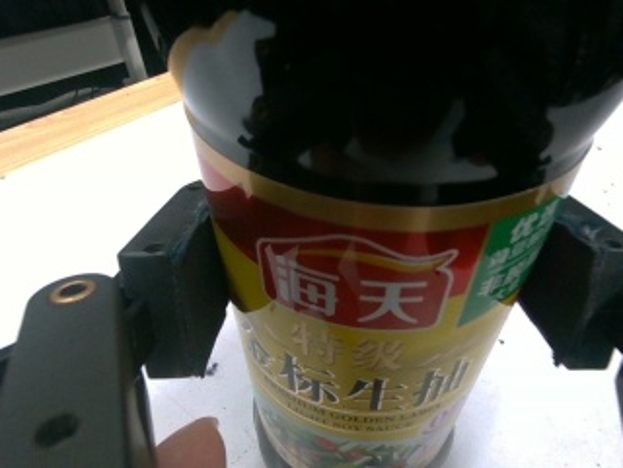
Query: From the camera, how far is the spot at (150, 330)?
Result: 7 cm.
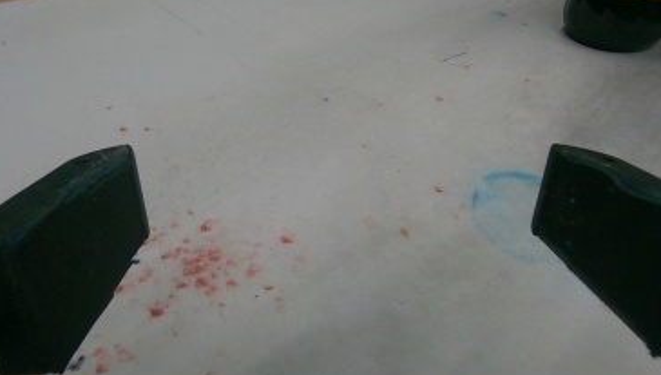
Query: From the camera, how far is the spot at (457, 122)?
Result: 20 cm.
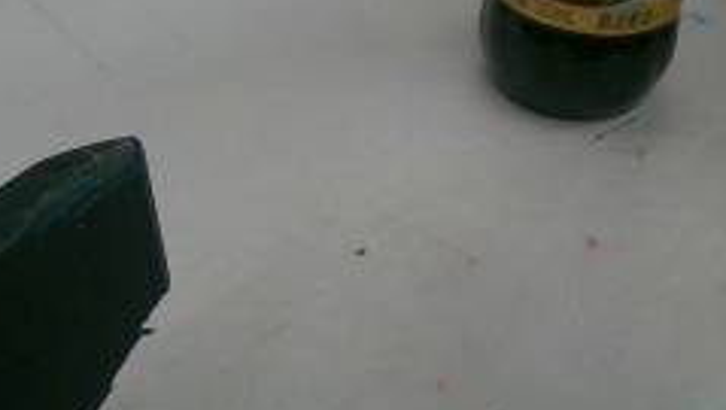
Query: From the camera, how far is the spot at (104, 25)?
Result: 26 cm.
